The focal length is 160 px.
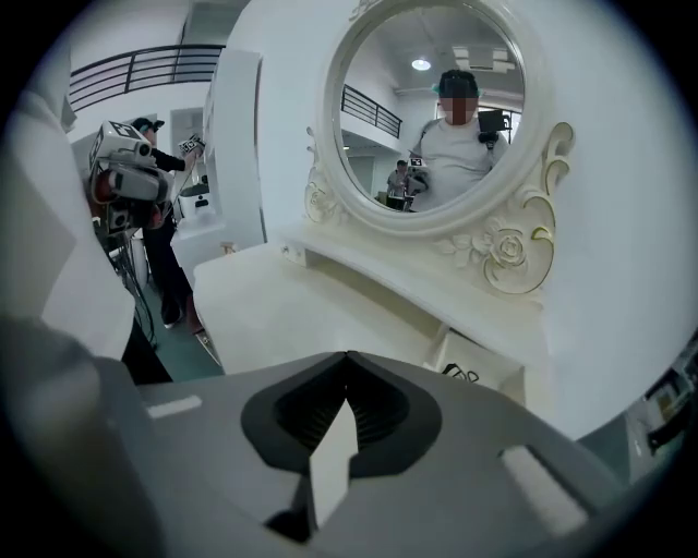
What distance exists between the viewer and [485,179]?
0.696 ft

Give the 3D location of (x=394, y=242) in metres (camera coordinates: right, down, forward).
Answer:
(0.108, -0.082, 0.394)

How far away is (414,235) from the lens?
34.4 cm

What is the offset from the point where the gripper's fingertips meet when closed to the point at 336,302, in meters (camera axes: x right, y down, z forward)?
(-0.027, 0.013, 0.292)

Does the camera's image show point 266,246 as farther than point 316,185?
Yes

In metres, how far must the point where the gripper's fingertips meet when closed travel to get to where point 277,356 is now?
0.23

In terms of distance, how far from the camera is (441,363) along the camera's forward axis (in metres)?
0.23

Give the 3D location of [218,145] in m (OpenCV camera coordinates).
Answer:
(-0.802, -0.794, 0.681)

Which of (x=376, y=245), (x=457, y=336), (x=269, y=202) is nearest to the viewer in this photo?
(x=457, y=336)

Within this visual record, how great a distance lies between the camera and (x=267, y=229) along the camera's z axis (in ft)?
3.65

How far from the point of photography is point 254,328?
314 mm

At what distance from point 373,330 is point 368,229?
26.3cm

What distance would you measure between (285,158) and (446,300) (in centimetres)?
87.1

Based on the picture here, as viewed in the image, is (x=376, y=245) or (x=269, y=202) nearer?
(x=376, y=245)

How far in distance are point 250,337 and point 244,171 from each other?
1.12m

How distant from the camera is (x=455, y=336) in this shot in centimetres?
24.8

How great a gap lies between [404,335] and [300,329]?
0.704 feet

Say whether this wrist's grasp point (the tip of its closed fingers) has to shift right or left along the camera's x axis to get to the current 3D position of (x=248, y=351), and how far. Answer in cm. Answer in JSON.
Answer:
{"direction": "left", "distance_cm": 18.8}

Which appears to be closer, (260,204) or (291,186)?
(291,186)

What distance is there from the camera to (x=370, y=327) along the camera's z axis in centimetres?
33.7

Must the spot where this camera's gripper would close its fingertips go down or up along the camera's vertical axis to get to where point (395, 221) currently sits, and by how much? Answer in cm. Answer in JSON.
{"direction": "up", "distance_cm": 17.7}

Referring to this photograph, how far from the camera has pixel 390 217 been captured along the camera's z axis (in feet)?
1.21

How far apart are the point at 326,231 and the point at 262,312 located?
0.32 meters

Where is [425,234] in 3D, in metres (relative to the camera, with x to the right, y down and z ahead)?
(0.160, -0.086, 0.326)

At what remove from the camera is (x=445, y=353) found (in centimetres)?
23.5

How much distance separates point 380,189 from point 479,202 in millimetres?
248

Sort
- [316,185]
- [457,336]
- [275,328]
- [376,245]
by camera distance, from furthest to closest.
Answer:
[316,185] → [376,245] → [275,328] → [457,336]
